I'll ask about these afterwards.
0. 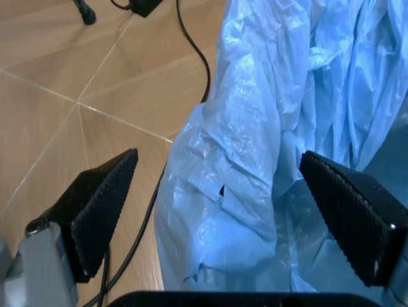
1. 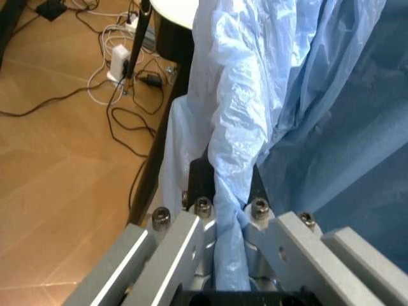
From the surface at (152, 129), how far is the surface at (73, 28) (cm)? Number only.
71.0
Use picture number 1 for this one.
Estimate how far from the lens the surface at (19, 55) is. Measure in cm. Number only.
100.5
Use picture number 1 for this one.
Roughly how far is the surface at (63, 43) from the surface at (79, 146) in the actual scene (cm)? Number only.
56.7
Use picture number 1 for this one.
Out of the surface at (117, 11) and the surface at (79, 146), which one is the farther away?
surface at (117, 11)
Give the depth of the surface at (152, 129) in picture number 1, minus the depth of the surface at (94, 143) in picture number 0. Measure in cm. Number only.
78.4
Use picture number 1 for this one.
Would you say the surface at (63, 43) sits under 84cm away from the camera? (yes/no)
no
